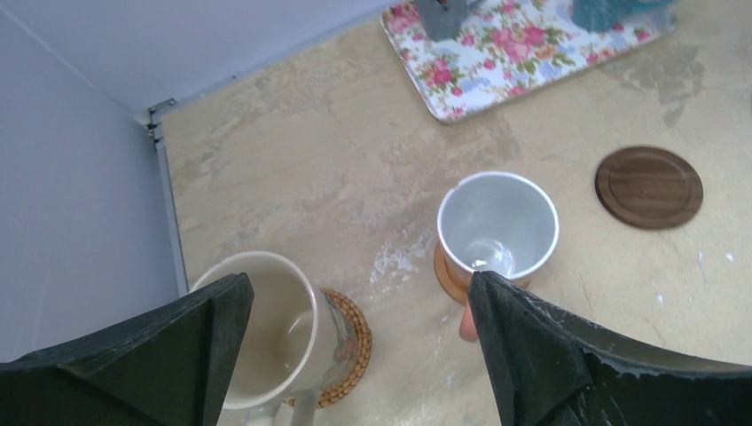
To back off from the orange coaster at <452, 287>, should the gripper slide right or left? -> left
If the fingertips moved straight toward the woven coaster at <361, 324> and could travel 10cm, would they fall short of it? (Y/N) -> Y
